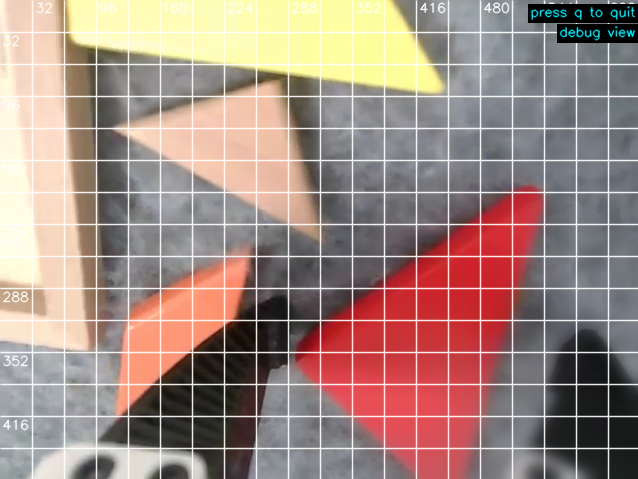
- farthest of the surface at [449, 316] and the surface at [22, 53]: the surface at [449, 316]
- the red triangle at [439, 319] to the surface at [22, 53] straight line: 9.8 cm
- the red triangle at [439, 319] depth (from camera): 10.3 cm
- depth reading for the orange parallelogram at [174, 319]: 10.6 cm
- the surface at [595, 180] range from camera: 9.7 cm
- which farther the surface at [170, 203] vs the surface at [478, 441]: the surface at [478, 441]
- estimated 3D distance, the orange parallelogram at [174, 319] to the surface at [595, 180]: 9.9 cm
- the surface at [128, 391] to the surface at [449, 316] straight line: 8.3 cm
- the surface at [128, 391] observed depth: 11.6 cm
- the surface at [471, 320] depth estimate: 10.3 cm
